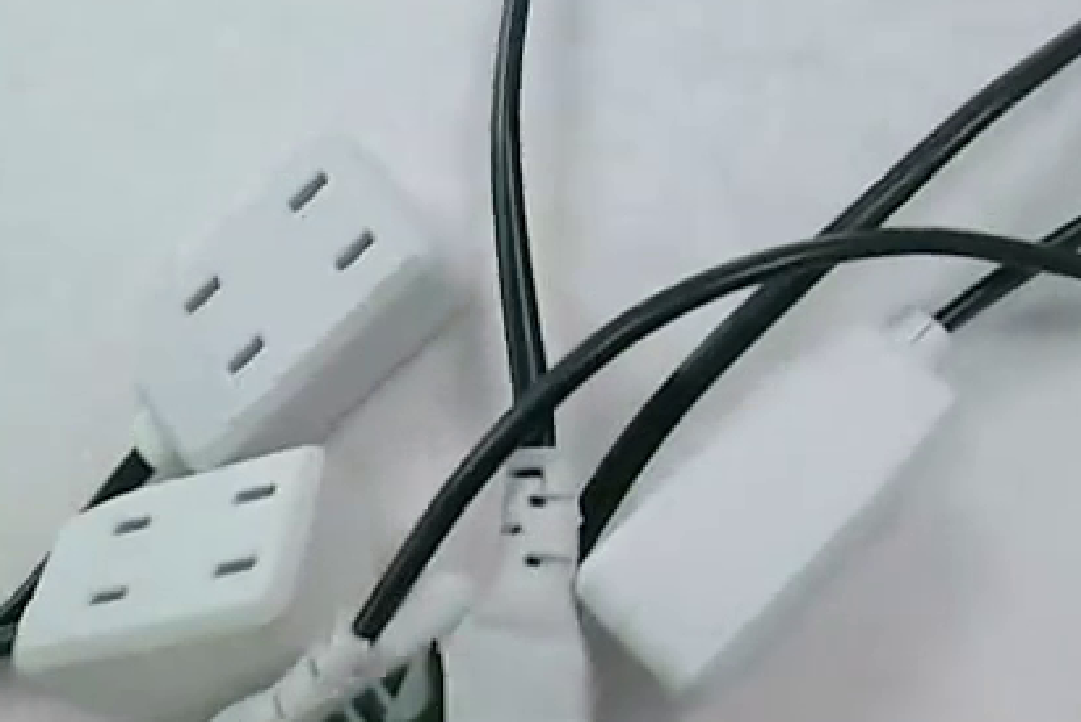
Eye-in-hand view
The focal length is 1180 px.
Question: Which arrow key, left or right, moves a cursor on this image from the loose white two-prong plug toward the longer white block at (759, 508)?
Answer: right

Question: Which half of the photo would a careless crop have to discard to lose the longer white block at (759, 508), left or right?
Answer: right

